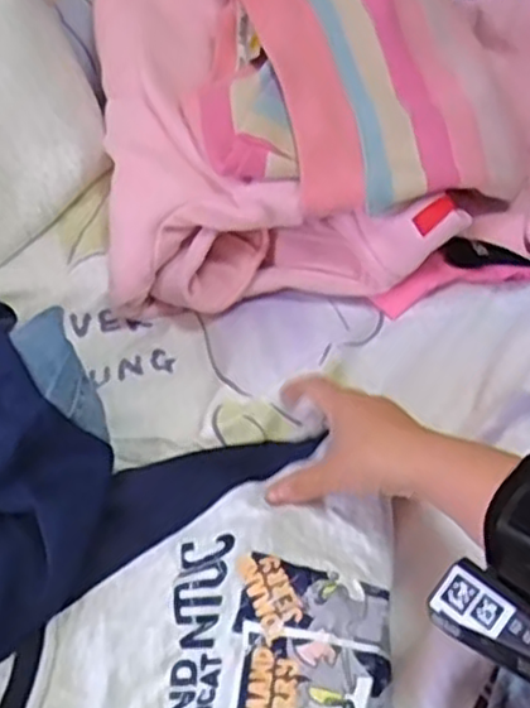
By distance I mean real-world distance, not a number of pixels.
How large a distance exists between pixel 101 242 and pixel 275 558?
33.6 cm

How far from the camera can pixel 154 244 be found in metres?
0.631

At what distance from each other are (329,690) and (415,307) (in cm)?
30.0

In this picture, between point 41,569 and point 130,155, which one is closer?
point 41,569

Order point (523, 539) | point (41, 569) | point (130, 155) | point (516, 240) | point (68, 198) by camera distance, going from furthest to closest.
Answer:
1. point (68, 198)
2. point (130, 155)
3. point (516, 240)
4. point (41, 569)
5. point (523, 539)

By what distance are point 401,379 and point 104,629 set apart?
0.893 feet

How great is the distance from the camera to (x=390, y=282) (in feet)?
2.079

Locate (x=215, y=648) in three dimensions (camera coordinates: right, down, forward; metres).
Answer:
(-0.029, 0.174, 0.496)

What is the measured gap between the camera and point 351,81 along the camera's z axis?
0.639 metres

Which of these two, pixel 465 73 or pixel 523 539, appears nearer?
pixel 523 539

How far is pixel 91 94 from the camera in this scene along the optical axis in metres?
0.771

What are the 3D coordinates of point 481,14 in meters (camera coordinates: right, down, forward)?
(0.192, -0.302, 0.727)

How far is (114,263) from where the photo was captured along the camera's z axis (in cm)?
66.5

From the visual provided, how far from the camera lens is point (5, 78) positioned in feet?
2.371

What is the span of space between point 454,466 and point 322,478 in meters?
0.100

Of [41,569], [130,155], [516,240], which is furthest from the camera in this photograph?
[130,155]

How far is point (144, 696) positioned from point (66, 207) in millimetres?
432

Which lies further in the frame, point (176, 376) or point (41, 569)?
point (176, 376)

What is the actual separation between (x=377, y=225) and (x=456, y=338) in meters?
0.111

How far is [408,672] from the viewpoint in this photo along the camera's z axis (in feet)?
1.584

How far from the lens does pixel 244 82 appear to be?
0.655 m

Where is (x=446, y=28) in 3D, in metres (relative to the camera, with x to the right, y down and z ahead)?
(0.149, -0.268, 0.675)

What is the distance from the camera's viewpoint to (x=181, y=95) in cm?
66.5
